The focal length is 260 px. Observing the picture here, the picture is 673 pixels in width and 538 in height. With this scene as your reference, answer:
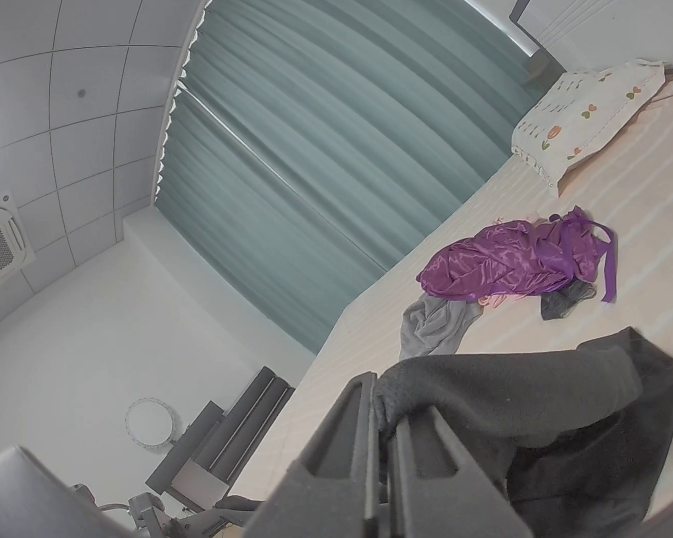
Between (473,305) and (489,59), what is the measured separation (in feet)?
4.618

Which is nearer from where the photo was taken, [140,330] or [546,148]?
[546,148]

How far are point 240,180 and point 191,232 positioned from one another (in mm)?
1191

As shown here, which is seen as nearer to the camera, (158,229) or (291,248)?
(291,248)

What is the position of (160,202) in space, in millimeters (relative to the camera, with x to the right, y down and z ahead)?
(-2214, -771, 2942)

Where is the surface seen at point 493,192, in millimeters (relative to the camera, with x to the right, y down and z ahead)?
(627, -300, 913)

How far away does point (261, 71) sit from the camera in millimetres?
1579

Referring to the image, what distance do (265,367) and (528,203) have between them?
2.852m

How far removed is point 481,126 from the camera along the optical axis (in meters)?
1.221

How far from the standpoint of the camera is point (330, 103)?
1.515 m

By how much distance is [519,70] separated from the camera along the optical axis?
966 millimetres

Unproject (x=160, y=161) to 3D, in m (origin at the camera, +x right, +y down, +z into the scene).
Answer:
(-2.008, -1.135, 2.553)

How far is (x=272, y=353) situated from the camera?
291.8cm

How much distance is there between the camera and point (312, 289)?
2.511 meters

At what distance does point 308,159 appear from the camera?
1802 millimetres

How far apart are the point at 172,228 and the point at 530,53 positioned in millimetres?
3774

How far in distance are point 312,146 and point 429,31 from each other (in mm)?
1063

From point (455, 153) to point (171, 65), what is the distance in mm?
2470

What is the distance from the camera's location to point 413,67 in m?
1.204

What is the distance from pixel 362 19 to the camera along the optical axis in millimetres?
1147

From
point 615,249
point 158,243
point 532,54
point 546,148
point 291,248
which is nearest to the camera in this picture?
point 615,249

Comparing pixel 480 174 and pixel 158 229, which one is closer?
pixel 480 174

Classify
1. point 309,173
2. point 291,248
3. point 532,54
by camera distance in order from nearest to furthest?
point 532,54 < point 309,173 < point 291,248
